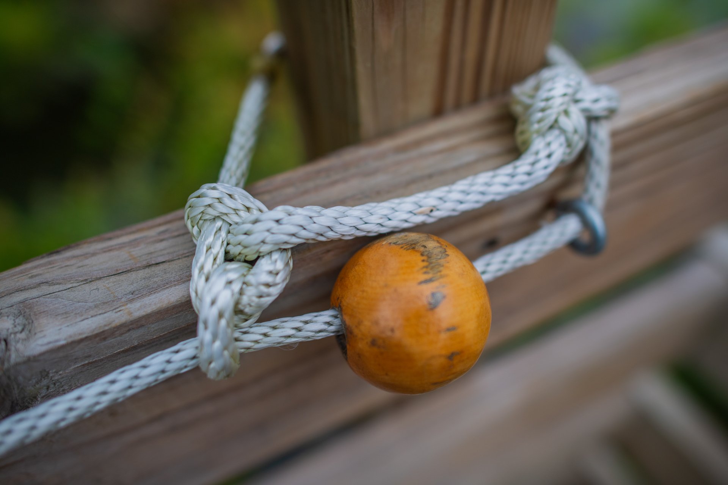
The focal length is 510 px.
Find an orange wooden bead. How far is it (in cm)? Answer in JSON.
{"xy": [411, 313], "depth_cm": 10.6}
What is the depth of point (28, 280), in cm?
11.4
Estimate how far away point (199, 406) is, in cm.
14.1
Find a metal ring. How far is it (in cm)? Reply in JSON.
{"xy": [589, 225], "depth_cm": 14.2}
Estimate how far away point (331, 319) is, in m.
0.117
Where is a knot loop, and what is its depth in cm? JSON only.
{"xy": [228, 275], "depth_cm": 10.8}
